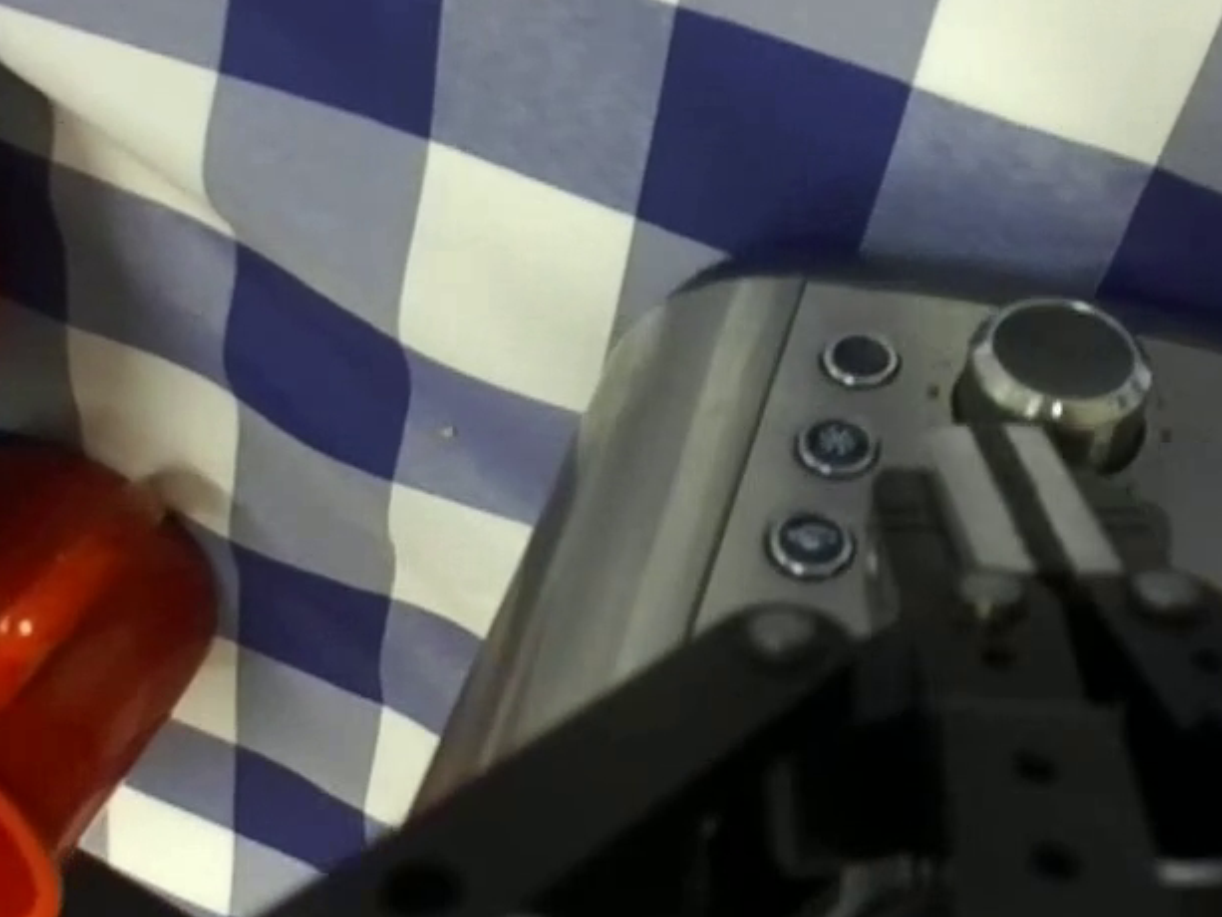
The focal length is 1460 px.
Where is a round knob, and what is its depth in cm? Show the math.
Location: (1061, 367)
Edge pixels: (972, 342), (1149, 409)
Size in pixels = sqrt((1149 - 972)**2 + (409 - 342)**2) = 189 px
True size ~ 2.5 cm
Distance from the camera = focal length * true size / size in pixels = 1460 * 2.5 / 189 = 19.3 cm
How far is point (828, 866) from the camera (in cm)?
12.5
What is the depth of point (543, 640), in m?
0.195
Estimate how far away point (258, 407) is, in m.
0.317
